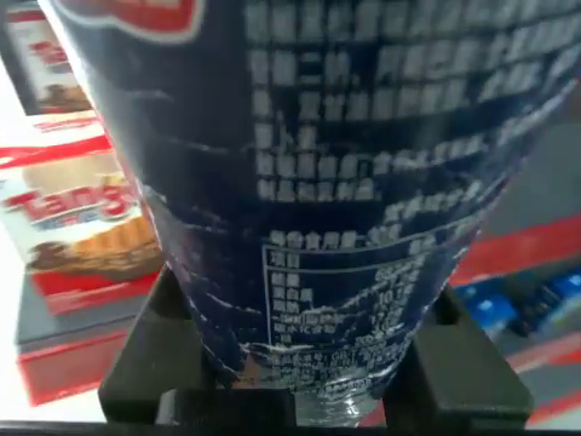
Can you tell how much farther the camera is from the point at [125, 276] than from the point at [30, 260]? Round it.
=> 4 centimeters.
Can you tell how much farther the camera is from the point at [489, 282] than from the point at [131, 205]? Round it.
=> 17 centimeters.
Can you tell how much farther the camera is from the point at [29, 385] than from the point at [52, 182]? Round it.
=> 5 centimeters.
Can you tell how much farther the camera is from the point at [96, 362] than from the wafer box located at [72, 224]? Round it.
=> 4 centimeters.
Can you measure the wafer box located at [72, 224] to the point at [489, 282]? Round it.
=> 37 centimeters.
